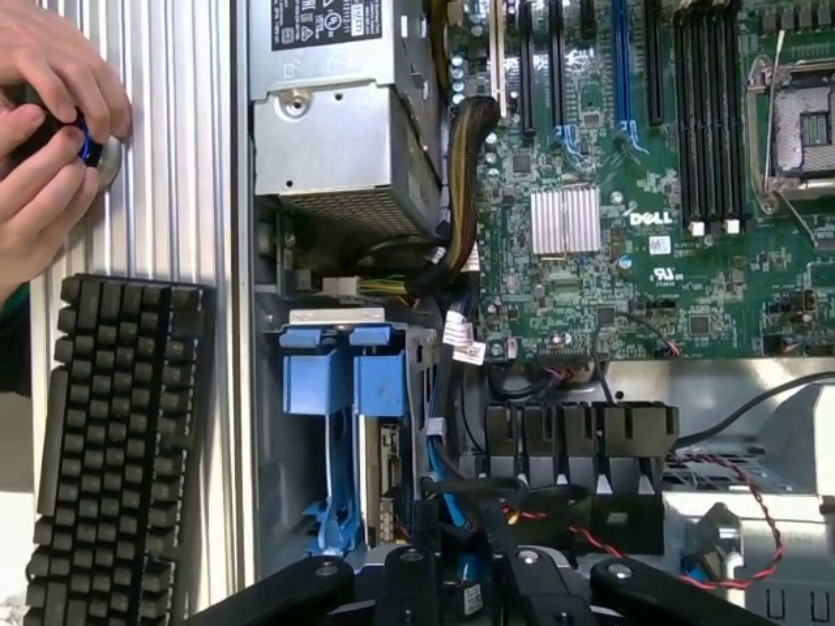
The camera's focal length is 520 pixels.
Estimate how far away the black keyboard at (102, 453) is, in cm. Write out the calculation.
Physical span ≈ 11.9 cm
Edge pixels: (44, 447), (193, 464)
Span in the image = √((193 - 44)² + (464 - 447)²) = 150 px
Depth = focal length × physical span / span in the image = 520 × 11.9 / 150 = 41.3 cm
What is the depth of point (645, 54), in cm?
33.2
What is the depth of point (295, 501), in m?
0.266
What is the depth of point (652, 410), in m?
0.260
